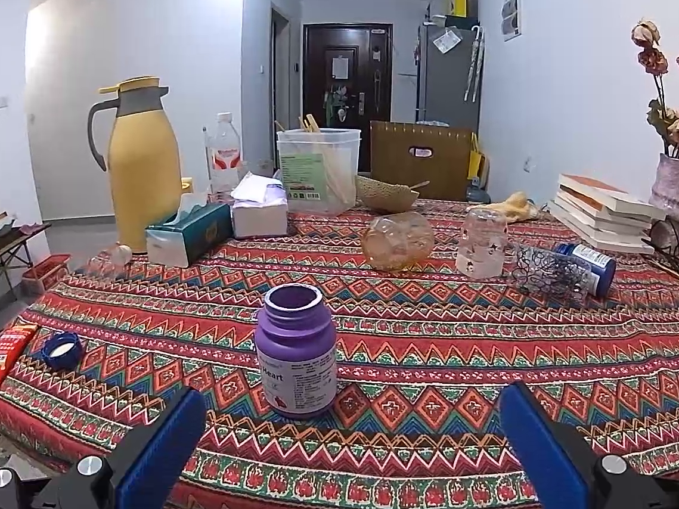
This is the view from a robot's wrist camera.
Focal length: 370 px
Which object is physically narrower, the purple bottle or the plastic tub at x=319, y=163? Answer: purple bottle
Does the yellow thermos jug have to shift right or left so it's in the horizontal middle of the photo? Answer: right
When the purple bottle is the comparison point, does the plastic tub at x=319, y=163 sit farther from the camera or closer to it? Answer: farther
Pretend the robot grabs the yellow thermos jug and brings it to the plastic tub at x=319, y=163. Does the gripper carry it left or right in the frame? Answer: right
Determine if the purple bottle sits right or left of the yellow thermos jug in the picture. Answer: right
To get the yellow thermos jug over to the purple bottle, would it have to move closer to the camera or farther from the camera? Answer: closer
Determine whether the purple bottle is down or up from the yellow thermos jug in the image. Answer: down
